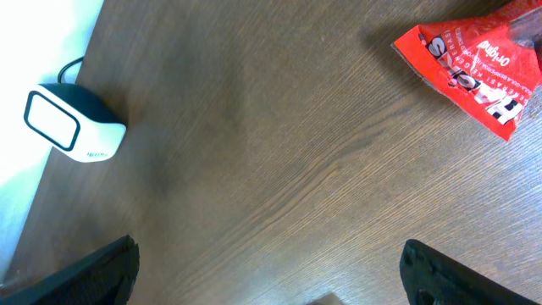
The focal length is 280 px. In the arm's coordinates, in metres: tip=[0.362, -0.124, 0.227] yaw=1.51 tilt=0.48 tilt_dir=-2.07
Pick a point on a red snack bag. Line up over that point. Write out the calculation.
Red snack bag: at (471, 54)
Spot straight below the gripper: (360, 140)
Offset right in the picture ≈ 0.081 m
Offset up in the picture ≈ 0.082 m
Picture right, in the arm's axes = (cos(yaw), sin(yaw)) = (cos(1.51), sin(1.51)) = (0.061, 0.998)
Picture up, in the arm's axes = (-sin(yaw), cos(yaw)) = (-0.998, 0.061)
Move = offset right × picture right + offset up × picture up = 0.081 × (0.061, 0.998) + 0.082 × (-0.998, 0.061) = (-0.077, 0.086) m
Target = tip + move = (0.362, -0.124) + (-0.077, 0.086) = (0.285, -0.038) m
Length of the move = √((-0.077)² + 0.086²) = 0.115 m
Lined up to begin with (within 0.02 m)? 0.115 ≥ 0.02, so no
